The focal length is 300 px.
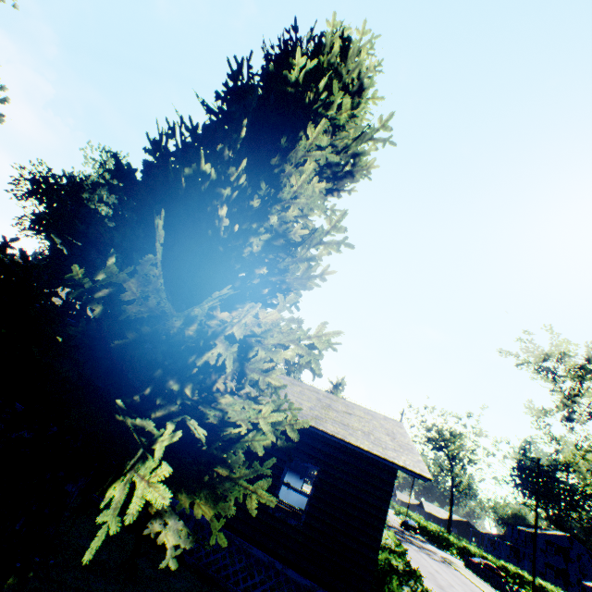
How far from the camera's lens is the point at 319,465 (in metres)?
9.01

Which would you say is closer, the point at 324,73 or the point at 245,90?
the point at 245,90

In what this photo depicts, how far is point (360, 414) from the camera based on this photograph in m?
12.3

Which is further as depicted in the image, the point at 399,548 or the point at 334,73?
the point at 399,548

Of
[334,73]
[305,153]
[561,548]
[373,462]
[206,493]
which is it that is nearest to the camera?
[206,493]

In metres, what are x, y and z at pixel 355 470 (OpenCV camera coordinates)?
(1.79, 5.22, 8.86)

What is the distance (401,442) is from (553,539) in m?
74.7

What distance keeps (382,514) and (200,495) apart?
19.1 feet

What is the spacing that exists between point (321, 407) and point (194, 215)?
321 inches

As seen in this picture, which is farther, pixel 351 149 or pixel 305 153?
pixel 351 149

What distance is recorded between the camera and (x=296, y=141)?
800 cm

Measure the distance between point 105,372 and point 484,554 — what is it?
65800mm

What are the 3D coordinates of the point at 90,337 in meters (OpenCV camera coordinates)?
(-3.44, 0.69, 4.95)

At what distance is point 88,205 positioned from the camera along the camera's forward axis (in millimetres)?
27281

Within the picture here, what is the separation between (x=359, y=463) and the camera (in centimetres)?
893

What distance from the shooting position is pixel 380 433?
33.8 feet

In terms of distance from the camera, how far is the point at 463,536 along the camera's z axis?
79.8 metres

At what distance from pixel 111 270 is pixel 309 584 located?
29.6 feet

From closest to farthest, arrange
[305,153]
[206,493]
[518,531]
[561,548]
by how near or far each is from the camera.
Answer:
[206,493]
[305,153]
[561,548]
[518,531]

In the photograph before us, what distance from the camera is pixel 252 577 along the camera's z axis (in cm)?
916

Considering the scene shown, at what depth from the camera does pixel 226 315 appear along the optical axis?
23.1 ft

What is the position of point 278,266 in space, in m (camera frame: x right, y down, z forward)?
(-0.51, -0.87, 8.80)

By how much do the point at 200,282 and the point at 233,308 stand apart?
3.64 feet
